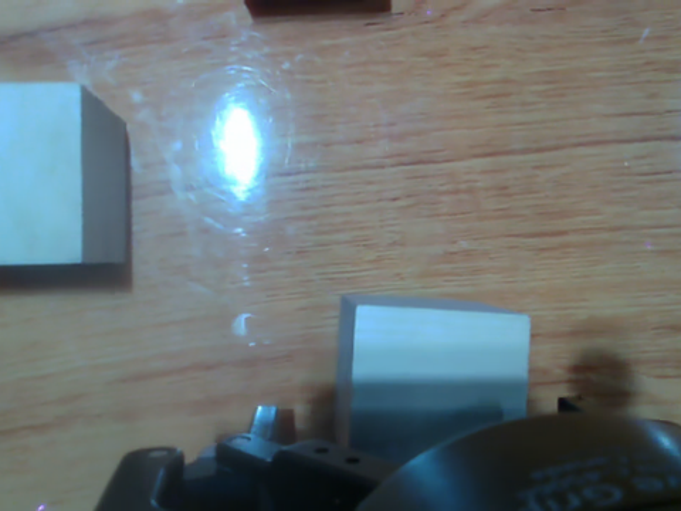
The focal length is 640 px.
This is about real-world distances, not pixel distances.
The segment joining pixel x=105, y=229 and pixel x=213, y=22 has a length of 4.1 inches.
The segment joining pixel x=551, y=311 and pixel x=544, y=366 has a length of 1.0 inches.
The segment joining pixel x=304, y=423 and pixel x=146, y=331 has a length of 3.1 inches.
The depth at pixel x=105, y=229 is 9.4 inches.
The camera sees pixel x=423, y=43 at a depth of 11.1 inches.
